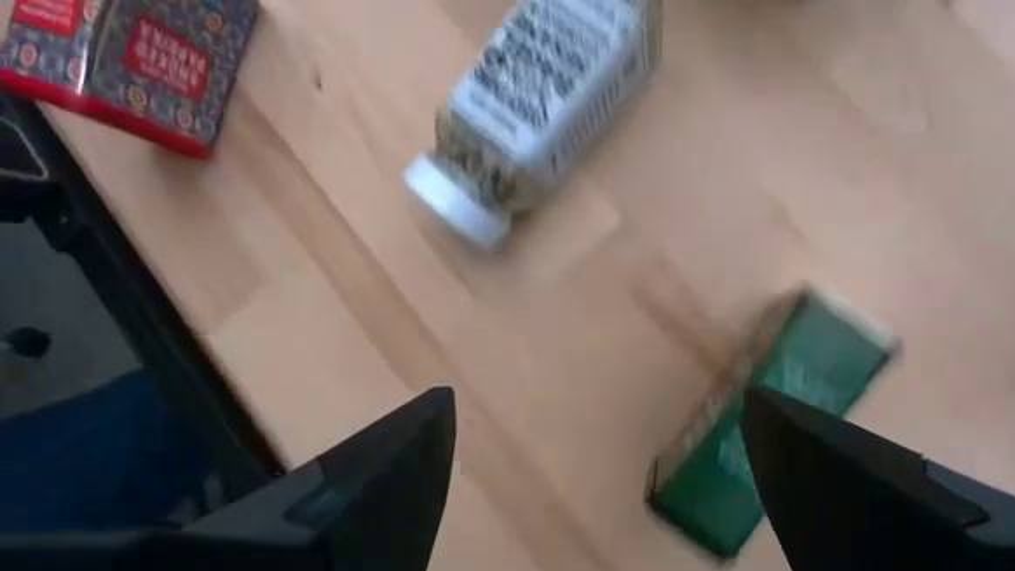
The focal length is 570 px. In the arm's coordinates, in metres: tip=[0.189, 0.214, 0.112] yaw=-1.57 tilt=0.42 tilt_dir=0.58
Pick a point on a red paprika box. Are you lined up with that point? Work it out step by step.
Red paprika box: pixel (129, 61)
Spot straight below the gripper: (654, 360)
Offset right in the picture ≈ -0.199 m
Offset up in the picture ≈ 0.117 m
Picture right, in the arm's axes = (cos(yaw), sin(yaw)) = (cos(-1.57), sin(-1.57)) = (0.001, -1.000)
Picture up, in the arm's axes = (-sin(yaw), cos(yaw)) = (1.000, 0.001)
Move = offset right × picture right + offset up × picture up = -0.199 × (0.001, -1.000) + 0.117 × (1.000, 0.001) = (0.117, 0.199) m
Target = tip + move = (0.189, 0.214) + (0.117, 0.199) = (0.306, 0.413) m
Distance to move = √(0.117² + 0.199²) = 0.231 m
Lined up (within 0.02 m)? 0.231 ≥ 0.02, so no
